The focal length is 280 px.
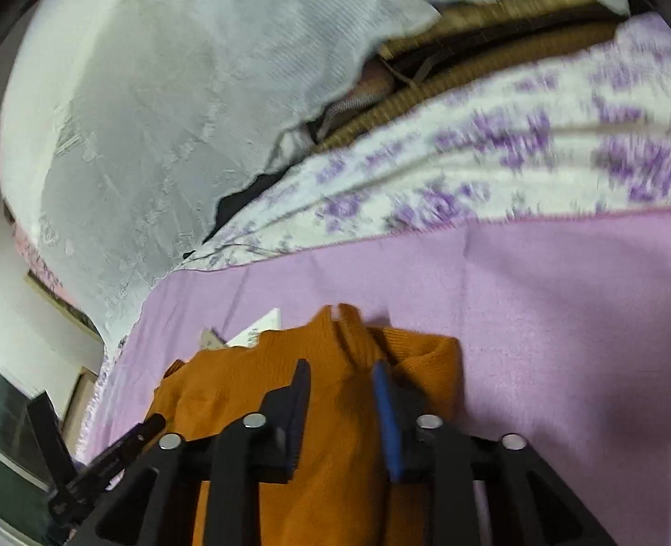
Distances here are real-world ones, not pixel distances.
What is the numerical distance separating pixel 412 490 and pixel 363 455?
1.02 inches

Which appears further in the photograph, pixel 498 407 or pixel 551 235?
pixel 551 235

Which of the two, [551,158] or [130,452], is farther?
[130,452]

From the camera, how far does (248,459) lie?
59 millimetres

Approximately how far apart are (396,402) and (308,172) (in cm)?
31.9

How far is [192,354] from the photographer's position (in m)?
0.318

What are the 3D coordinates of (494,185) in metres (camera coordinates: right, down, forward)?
(0.101, -0.058, 0.156)

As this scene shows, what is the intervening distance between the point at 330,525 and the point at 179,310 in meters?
0.463

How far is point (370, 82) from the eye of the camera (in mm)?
379

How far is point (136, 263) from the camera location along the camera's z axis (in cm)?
72.8

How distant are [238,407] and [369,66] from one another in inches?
18.54

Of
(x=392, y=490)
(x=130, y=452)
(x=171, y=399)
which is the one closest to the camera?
(x=392, y=490)

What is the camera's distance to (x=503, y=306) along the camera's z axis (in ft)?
0.366

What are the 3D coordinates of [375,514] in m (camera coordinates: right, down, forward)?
(0.015, 0.091, 0.078)

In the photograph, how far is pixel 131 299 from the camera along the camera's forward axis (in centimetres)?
80.4

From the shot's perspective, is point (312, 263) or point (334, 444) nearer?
point (334, 444)

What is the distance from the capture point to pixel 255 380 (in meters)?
0.176

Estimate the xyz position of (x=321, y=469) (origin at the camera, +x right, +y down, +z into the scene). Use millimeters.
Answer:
(-7, 84, 102)

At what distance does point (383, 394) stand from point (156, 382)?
15.92 inches

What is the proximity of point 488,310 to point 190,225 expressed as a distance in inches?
27.32

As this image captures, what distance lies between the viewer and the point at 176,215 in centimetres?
62.0

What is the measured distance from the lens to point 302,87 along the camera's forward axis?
14.99 inches

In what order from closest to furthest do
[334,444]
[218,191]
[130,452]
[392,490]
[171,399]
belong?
[392,490], [334,444], [130,452], [171,399], [218,191]
